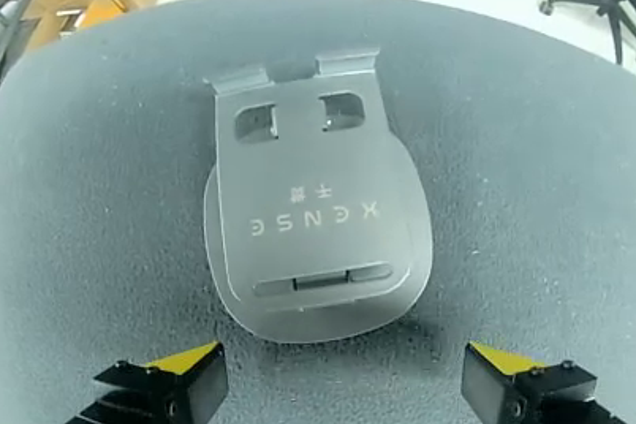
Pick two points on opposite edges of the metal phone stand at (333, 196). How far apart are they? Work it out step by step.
Real size ≈ 8.6 cm
Opposite edges: (205, 223), (419, 179)
Apparent size = sqrt((419 - 205)^2 + (223 - 179)^2) = 218 px
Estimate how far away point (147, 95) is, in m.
0.129
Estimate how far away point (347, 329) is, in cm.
12.2
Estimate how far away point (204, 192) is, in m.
0.126
